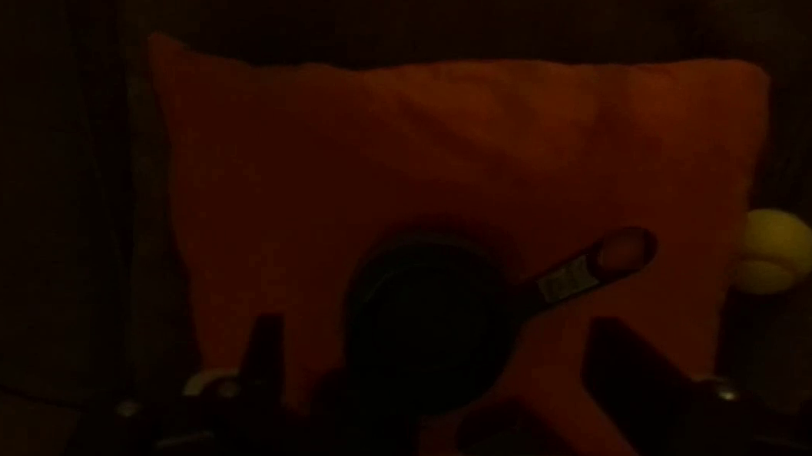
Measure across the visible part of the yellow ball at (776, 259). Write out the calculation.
Physical size ≈ 5.8 cm
Endpoints: (768, 294), (787, 212)
Apparent size = √((787 − 768)² + (294 − 212)²) = 84 px
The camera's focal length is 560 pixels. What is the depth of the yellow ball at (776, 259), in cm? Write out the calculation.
Depth = focal length × physical size ÷ apparent size = 560 × 5.8 ÷ 84 = 38.7 cm
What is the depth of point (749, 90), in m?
0.36
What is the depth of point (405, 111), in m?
0.37
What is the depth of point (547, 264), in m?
0.36
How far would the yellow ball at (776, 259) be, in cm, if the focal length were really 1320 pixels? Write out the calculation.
Depth = focal length × physical size ÷ apparent size = 1320 × 5.8 ÷ 84 = 91.1 cm
